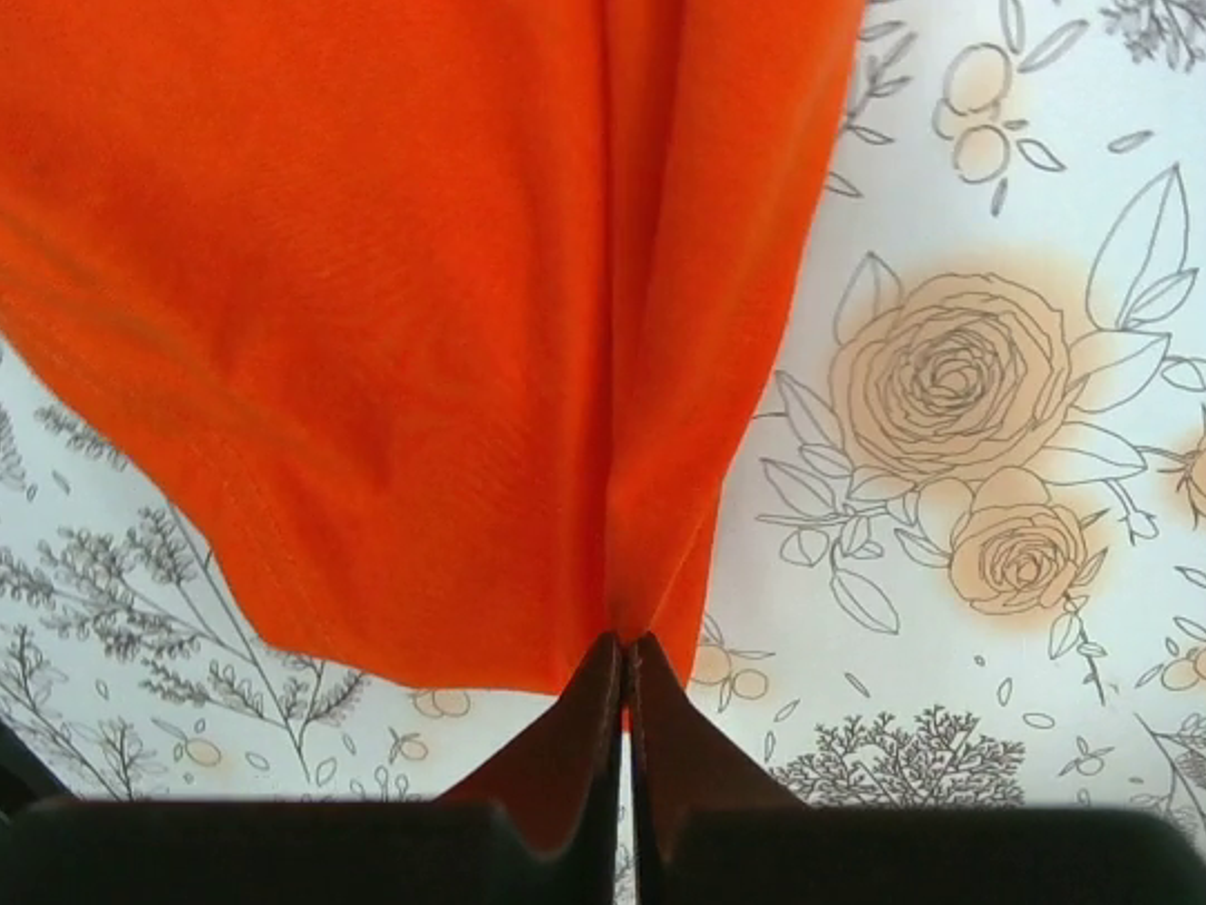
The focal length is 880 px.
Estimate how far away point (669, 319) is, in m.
0.141
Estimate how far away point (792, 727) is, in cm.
20.0
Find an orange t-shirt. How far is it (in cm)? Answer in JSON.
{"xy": [413, 275], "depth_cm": 14.9}
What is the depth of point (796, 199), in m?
0.134
